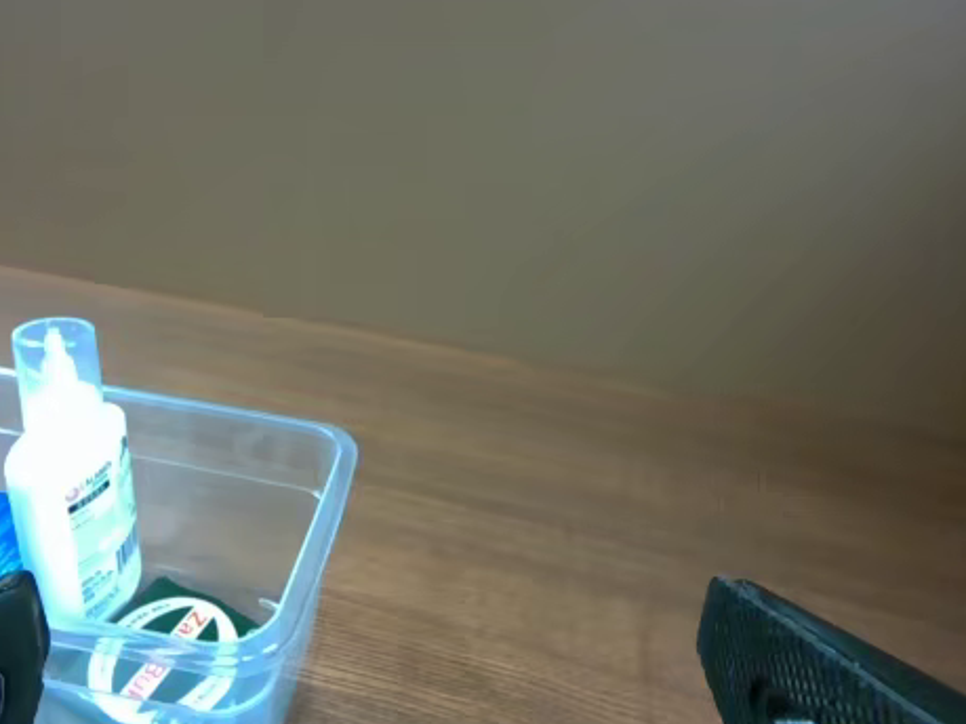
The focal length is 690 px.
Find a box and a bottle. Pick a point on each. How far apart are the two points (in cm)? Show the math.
Box: at (240, 472), depth ≈ 31.7 cm
Bottle: at (68, 461), depth ≈ 26.4 cm
Offset across the image ≈ 5.7 cm
Depth offset = 31.7 − 26.4 = 5.3 cm
Distance = √(offset across the image² + depth offset²) = √(5.7² + 5.3²) = 7.8 cm
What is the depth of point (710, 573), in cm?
38.7
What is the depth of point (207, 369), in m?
0.547
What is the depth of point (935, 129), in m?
0.466
